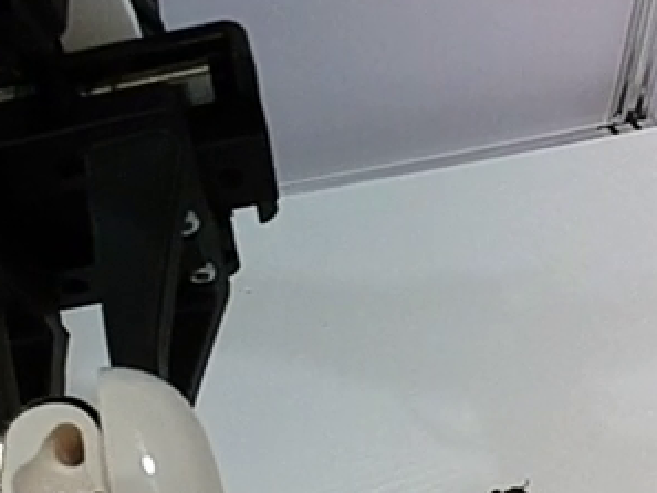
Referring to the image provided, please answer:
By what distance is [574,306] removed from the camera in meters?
0.56

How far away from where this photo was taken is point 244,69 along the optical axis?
16.5 centimetres

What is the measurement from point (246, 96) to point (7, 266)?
6.7cm

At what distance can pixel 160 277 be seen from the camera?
0.451ft

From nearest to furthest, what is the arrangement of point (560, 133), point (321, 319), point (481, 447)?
point (481, 447) → point (321, 319) → point (560, 133)

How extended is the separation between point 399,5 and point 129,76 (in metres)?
0.51

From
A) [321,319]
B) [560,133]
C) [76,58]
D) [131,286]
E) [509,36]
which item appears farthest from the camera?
[560,133]

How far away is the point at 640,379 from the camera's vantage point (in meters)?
0.51

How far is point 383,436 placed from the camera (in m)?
0.49

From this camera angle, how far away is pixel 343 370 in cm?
53.1

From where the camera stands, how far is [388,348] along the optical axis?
0.54 metres

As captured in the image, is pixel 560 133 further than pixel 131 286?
Yes

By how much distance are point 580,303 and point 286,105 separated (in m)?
0.31

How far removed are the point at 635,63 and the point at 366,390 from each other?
0.46m

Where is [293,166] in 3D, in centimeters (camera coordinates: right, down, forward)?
(-3.5, -7.8, 73.5)

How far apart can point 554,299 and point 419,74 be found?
25.3 cm

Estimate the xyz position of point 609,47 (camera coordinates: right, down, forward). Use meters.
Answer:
(0.292, -0.198, 0.723)

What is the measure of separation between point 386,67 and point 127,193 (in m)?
0.56

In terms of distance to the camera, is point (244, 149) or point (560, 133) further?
point (560, 133)

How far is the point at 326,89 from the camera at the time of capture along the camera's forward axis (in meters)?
0.68

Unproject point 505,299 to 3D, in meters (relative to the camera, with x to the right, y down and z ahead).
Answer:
(0.136, 0.042, 0.571)

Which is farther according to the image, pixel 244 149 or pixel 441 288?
pixel 441 288

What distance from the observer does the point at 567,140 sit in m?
0.75
